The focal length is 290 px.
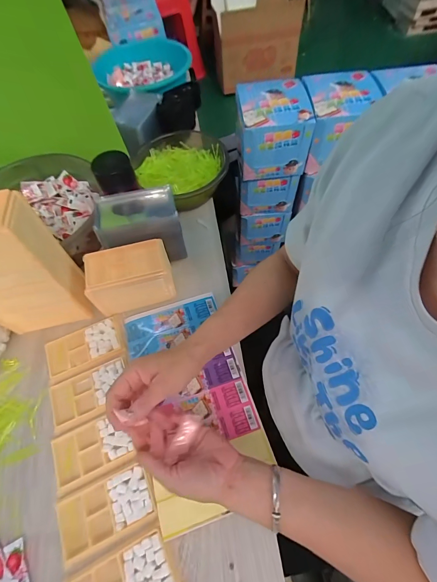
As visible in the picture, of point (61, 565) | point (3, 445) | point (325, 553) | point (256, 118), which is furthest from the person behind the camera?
point (256, 118)

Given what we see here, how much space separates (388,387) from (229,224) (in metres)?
0.95

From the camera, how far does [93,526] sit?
39.2 centimetres

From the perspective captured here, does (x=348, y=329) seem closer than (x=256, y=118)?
Yes

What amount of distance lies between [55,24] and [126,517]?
670 millimetres

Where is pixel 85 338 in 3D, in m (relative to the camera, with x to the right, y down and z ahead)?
(-0.241, 0.087, 0.523)

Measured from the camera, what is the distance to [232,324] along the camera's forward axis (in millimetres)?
391

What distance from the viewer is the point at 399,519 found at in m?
0.29

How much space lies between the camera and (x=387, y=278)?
0.773 feet

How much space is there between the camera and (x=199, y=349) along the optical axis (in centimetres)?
36.4

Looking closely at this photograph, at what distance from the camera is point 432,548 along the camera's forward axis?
0.25m

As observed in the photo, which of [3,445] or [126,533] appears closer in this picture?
[126,533]

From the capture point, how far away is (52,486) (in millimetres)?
423

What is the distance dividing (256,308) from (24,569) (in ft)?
1.52

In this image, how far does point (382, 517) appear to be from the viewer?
0.29 metres

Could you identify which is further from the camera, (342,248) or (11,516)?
(11,516)

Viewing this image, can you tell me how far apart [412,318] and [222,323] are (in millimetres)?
217

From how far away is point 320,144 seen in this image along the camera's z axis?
0.64 m

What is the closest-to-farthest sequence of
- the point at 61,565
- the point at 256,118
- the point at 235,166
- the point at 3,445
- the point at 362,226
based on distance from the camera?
the point at 362,226 < the point at 61,565 < the point at 3,445 < the point at 256,118 < the point at 235,166

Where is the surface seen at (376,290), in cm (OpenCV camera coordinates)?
(13.4, -0.1, 24.4)

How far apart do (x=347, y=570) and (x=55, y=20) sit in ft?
2.37

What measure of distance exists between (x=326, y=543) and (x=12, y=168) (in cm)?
88.0

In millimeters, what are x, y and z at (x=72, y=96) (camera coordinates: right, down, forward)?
(-278, -370, 550)
